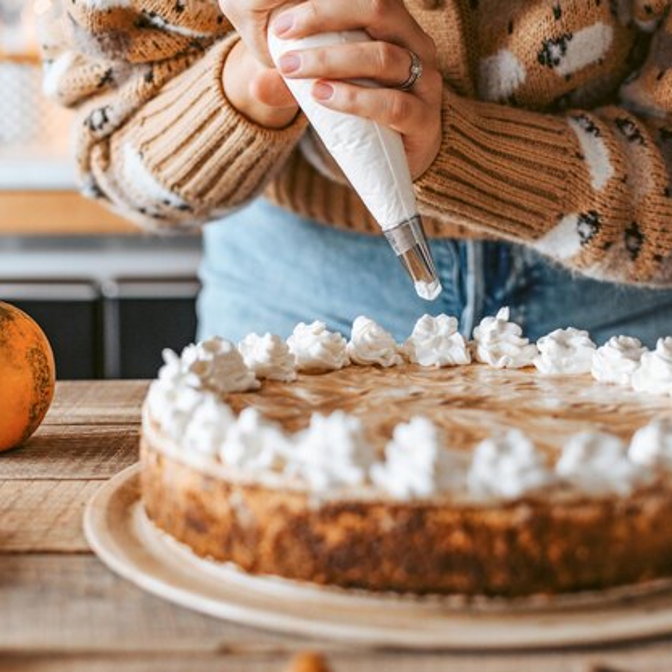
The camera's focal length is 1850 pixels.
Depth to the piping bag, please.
Approx. 80 centimetres.

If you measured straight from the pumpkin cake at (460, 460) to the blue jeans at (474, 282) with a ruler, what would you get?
Approx. 42 centimetres.

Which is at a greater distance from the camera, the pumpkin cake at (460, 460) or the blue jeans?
The blue jeans.

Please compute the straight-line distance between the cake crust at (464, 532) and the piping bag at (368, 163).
Approx. 19 centimetres.

